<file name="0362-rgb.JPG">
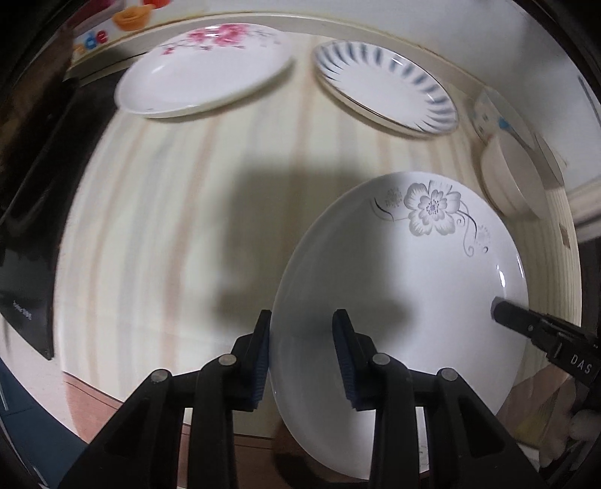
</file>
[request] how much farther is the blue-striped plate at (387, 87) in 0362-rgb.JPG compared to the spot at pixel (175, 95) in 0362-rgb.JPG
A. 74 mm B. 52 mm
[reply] B.
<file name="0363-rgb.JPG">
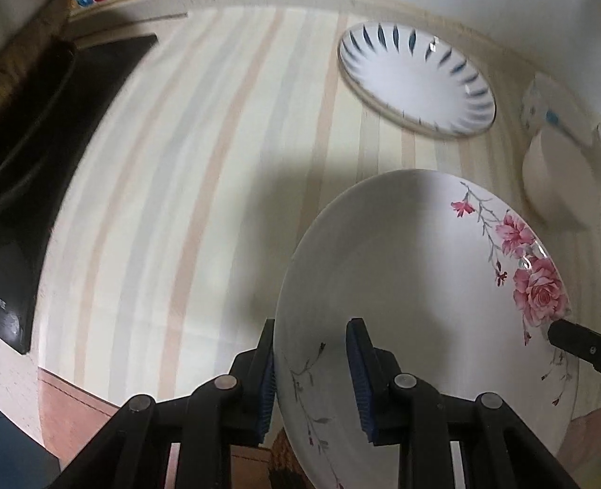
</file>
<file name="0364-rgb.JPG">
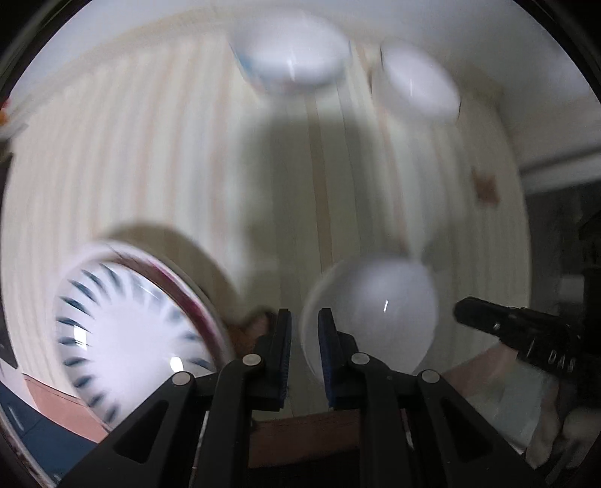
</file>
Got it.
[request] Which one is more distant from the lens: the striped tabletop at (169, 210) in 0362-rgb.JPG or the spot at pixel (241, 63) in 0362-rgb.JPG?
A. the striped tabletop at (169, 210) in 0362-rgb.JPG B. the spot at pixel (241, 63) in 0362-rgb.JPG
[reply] B.
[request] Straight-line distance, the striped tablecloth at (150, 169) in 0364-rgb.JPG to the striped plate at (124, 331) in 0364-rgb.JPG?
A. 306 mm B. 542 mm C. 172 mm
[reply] C.
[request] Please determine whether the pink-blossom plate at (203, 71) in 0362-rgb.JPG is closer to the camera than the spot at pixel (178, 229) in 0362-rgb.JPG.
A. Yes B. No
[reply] B.
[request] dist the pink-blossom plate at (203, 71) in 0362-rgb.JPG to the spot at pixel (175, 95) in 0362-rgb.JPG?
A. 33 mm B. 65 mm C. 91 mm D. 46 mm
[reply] B.
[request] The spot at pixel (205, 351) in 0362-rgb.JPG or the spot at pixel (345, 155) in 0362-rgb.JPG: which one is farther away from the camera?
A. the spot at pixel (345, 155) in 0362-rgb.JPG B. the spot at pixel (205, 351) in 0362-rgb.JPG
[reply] A.
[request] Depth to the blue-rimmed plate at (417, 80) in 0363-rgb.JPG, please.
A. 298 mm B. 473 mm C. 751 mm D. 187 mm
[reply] A.
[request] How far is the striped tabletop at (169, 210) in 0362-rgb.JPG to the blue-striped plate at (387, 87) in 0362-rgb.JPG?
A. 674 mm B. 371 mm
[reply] B.
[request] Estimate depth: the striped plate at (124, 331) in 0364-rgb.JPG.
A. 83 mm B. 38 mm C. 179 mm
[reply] C.
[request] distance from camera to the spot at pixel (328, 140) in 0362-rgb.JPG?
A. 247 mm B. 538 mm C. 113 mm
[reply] A.
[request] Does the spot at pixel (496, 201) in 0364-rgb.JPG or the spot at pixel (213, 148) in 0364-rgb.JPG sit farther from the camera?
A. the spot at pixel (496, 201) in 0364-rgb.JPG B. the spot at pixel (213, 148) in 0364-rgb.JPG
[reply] A.
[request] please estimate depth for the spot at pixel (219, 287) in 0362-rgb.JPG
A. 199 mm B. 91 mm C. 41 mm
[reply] A.
